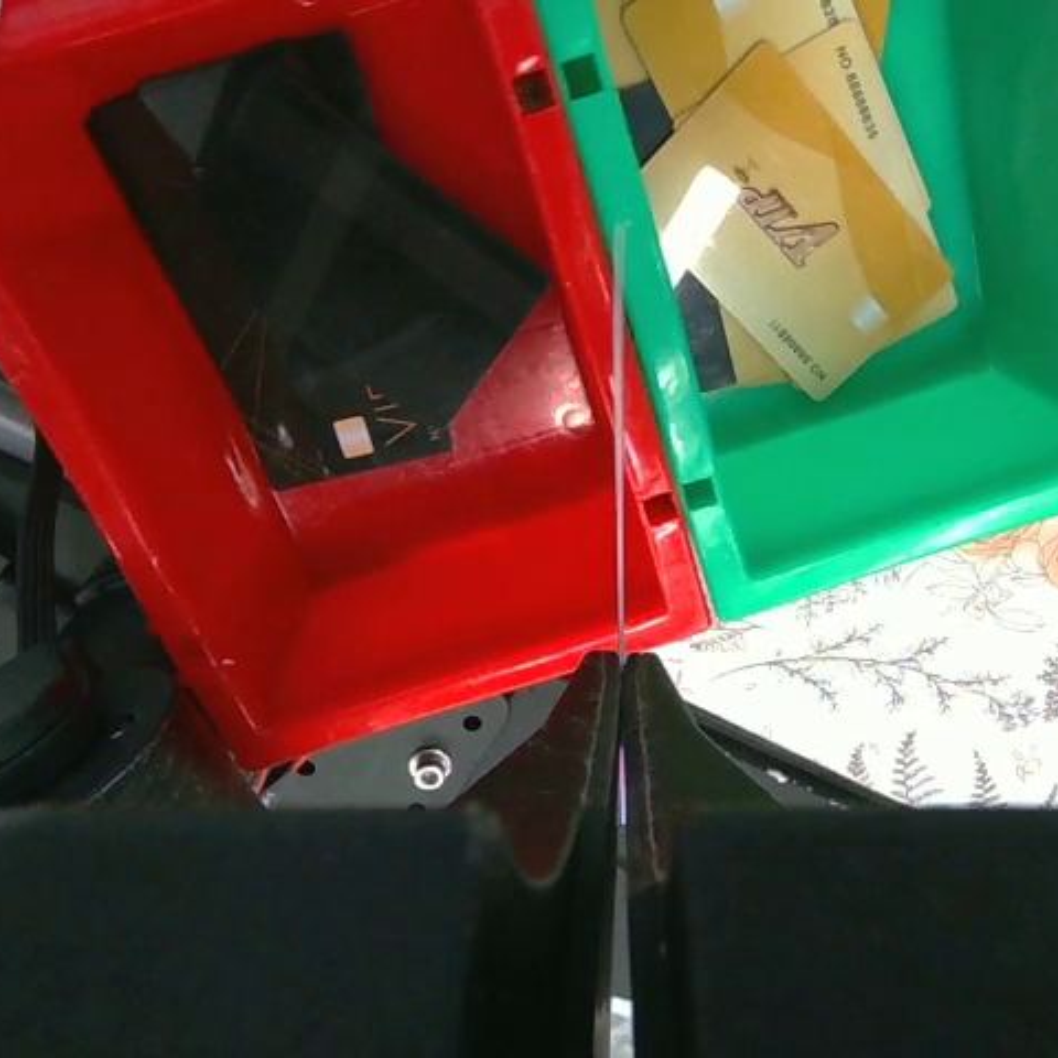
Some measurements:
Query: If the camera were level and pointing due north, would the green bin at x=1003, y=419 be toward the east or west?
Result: east
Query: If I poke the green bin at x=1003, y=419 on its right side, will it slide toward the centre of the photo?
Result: yes
